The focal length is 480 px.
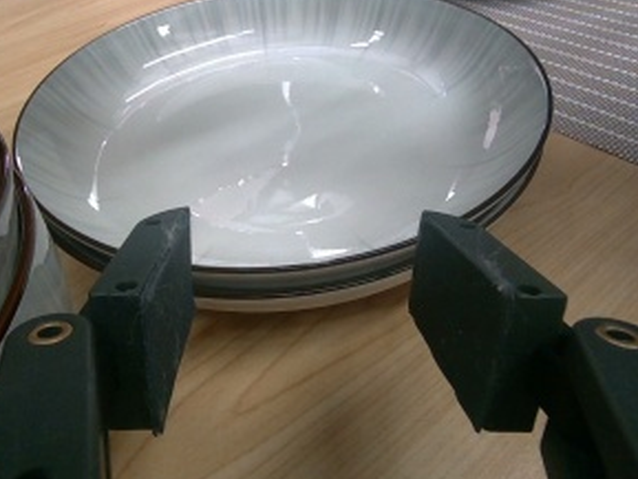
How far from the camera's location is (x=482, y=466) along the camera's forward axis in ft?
0.383

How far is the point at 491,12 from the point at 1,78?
29.3 cm

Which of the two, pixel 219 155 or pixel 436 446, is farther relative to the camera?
pixel 219 155

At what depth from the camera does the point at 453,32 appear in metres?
0.201

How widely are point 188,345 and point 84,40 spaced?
250 mm

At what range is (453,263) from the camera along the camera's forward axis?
87 millimetres

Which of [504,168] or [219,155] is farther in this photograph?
[219,155]

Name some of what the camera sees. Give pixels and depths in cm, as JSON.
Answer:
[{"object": "plates", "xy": [290, 133], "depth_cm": 19.6}]

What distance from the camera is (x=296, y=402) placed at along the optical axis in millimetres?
127

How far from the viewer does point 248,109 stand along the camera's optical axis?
20.7 cm

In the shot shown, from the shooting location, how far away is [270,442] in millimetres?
120

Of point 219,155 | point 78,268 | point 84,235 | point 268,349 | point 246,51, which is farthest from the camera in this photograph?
point 246,51

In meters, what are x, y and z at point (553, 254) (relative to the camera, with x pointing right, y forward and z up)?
(0.073, 0.162, -0.005)

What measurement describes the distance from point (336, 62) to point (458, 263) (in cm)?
16.4

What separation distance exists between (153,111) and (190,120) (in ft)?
0.057

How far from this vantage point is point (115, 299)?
0.214 ft

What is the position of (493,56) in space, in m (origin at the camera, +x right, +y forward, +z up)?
(0.064, 0.184, 0.068)

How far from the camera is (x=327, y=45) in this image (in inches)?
9.01
